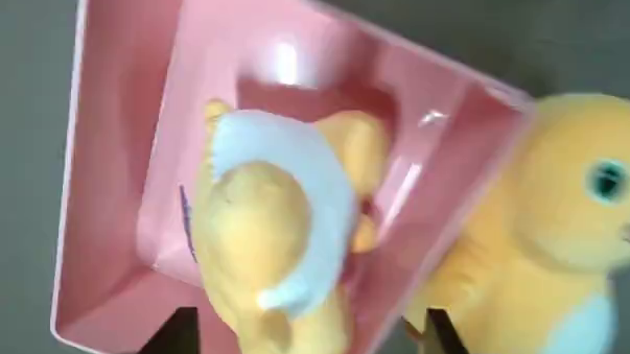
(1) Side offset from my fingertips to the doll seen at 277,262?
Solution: 2.7 cm left
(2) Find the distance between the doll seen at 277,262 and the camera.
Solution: 23.2 cm
